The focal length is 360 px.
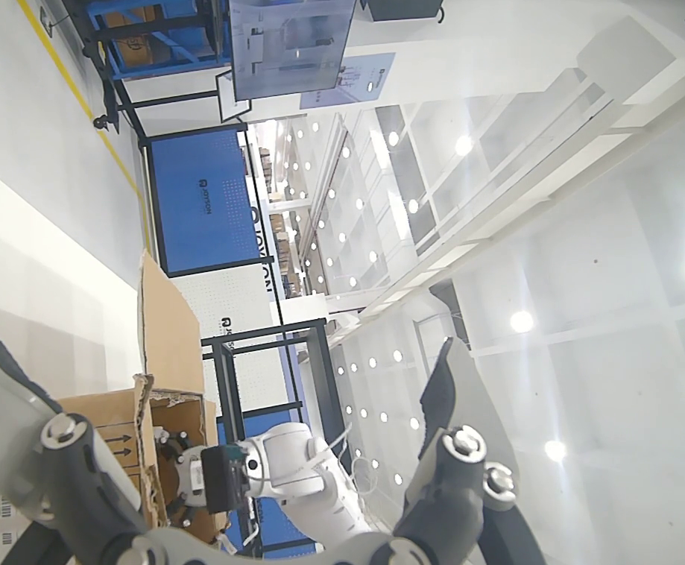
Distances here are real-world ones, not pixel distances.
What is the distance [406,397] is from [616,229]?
3.67 m

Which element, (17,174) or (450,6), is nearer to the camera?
(17,174)

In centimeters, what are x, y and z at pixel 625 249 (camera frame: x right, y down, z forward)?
(362.0, -41.2, 521.1)

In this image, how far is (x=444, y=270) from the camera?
6050mm

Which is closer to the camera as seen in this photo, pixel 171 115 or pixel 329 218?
pixel 171 115

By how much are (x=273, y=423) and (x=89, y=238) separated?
2.14 m

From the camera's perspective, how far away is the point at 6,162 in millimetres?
1237

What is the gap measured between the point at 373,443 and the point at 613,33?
612.4 cm

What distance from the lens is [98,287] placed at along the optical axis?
0.54 meters

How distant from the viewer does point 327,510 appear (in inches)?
18.35

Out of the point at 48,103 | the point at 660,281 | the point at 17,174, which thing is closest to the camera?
the point at 17,174

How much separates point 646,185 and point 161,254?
615.3cm

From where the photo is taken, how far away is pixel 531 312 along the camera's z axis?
18.208 feet

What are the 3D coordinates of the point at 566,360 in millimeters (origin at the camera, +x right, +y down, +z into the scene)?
(2976, 1052, 5204)

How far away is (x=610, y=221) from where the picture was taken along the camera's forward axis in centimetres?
540.5

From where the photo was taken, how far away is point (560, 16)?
12.912ft

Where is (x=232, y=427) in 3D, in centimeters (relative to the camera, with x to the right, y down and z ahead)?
(-33.5, 44.7, 102.6)

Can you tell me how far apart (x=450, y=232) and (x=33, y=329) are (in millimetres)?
5679

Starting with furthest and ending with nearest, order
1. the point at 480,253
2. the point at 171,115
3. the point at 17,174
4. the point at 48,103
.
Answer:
1. the point at 480,253
2. the point at 171,115
3. the point at 48,103
4. the point at 17,174

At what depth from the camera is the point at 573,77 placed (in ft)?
16.58

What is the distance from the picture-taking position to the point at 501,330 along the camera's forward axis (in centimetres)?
568.3

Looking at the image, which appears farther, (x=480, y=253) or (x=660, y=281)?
(x=480, y=253)

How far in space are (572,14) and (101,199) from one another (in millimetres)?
4664
